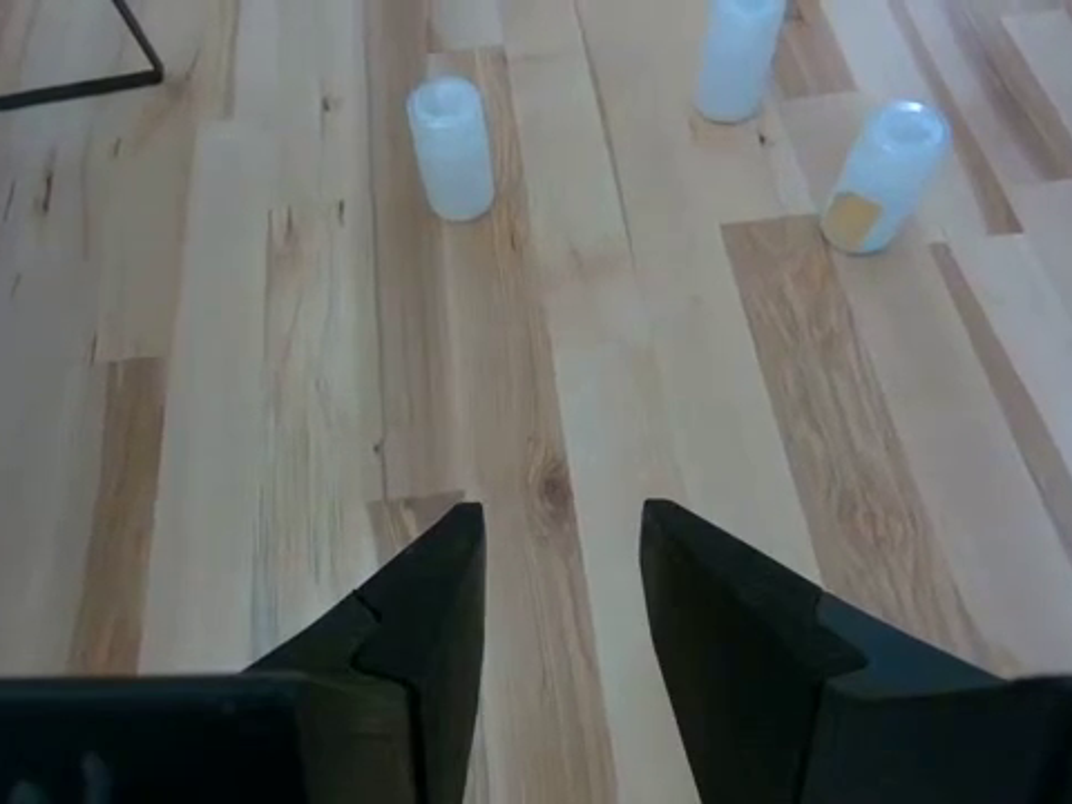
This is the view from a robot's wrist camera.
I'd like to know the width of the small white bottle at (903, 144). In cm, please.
3.3
